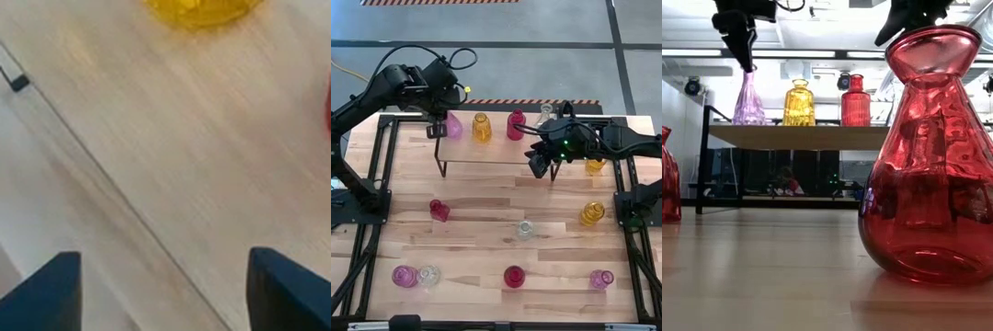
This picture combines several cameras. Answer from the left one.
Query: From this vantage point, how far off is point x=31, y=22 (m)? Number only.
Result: 0.308
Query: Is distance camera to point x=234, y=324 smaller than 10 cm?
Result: no
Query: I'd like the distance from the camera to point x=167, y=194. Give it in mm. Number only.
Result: 251
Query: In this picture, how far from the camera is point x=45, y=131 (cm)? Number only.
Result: 45.2
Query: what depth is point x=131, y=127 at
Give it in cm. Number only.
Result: 26.9
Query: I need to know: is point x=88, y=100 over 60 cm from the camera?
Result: no
